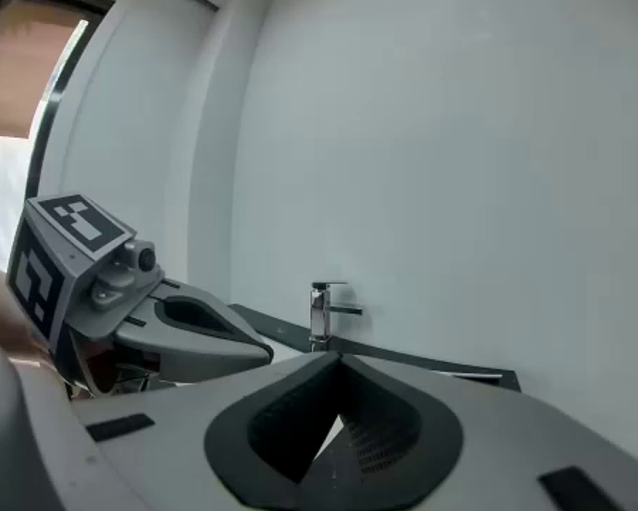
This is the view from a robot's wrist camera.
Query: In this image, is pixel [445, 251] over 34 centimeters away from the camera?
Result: Yes.
